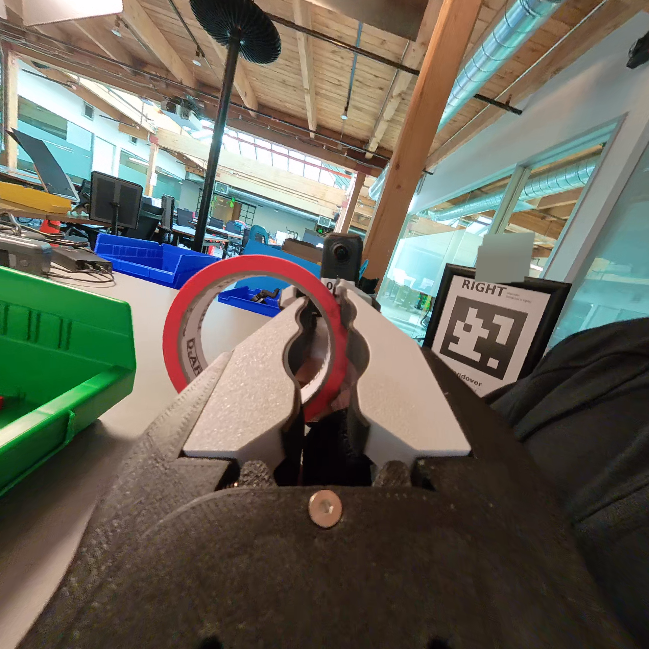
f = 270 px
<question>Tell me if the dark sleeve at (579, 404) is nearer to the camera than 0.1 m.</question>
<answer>No.</answer>
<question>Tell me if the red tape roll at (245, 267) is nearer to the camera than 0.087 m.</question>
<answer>No.</answer>
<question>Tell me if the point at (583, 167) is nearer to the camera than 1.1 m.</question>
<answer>No.</answer>
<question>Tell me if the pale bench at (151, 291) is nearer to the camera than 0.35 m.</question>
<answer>No.</answer>
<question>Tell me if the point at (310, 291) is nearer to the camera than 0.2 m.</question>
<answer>Yes.</answer>
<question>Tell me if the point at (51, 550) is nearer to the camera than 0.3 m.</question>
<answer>Yes.</answer>
